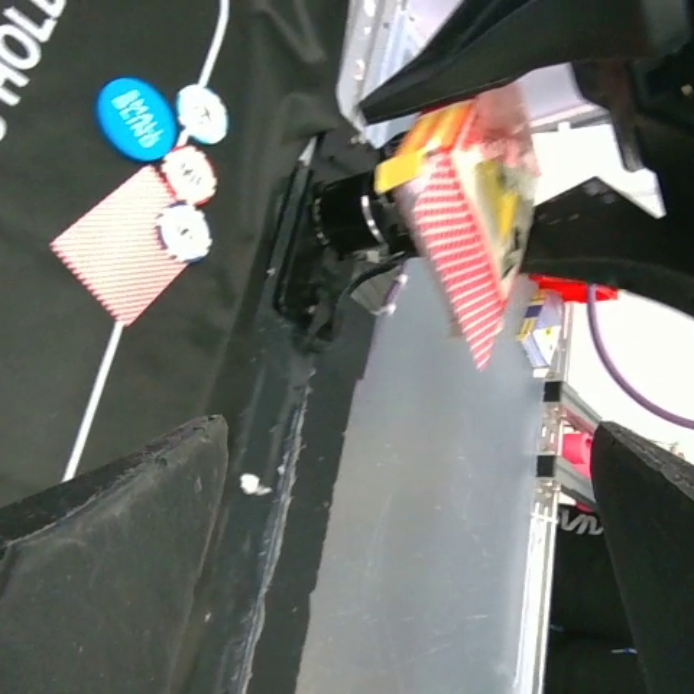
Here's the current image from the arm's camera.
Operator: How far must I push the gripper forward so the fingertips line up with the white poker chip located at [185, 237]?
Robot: 0.242 m
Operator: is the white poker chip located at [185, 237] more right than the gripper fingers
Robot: no
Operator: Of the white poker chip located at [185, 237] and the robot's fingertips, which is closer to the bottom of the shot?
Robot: the robot's fingertips
